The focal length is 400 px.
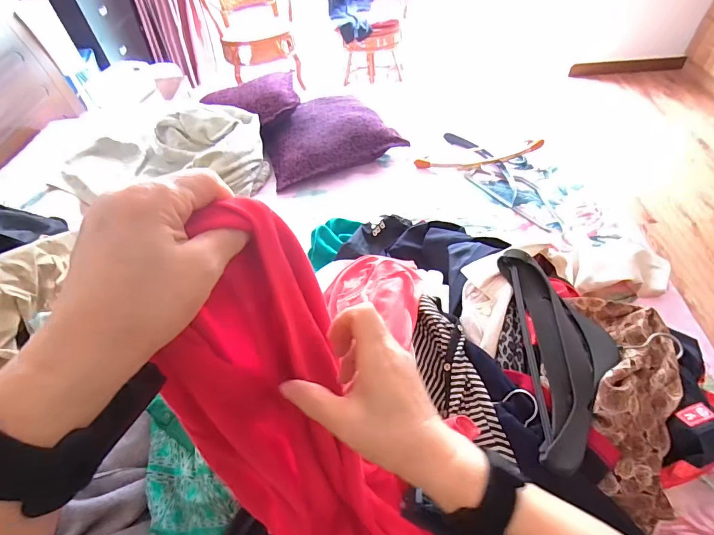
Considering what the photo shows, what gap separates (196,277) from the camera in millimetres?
184

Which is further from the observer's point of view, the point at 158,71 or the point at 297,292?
the point at 158,71

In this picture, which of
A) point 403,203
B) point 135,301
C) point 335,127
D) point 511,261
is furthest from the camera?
point 335,127

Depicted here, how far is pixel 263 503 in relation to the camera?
0.468m

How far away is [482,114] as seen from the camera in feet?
8.283

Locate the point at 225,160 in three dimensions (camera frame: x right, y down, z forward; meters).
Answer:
(-0.387, -0.315, 1.164)

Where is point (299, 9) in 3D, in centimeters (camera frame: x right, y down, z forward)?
(-34.5, -154.1, 237.0)

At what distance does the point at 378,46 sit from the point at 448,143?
4.938 ft

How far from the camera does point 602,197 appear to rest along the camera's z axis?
110.4 centimetres

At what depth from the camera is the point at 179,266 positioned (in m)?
0.179

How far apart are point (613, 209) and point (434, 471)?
106.2 cm

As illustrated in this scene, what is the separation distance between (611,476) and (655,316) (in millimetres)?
275

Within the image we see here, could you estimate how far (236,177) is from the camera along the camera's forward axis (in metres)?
1.150

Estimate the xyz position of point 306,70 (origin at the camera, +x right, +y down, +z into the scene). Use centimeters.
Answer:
(-32.9, -128.6, 258.3)

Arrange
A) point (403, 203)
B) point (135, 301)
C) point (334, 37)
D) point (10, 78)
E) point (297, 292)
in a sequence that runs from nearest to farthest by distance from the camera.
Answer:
1. point (135, 301)
2. point (297, 292)
3. point (403, 203)
4. point (10, 78)
5. point (334, 37)

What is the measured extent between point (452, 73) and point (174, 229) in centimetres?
275.1

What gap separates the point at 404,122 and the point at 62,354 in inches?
105.72

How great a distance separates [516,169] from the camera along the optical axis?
1.215m

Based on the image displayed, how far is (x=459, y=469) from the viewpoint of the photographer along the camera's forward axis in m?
0.249

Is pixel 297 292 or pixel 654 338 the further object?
pixel 654 338

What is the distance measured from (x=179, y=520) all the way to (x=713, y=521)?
2.801ft

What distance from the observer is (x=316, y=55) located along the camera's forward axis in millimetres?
2539

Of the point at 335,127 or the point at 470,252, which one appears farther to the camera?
the point at 335,127
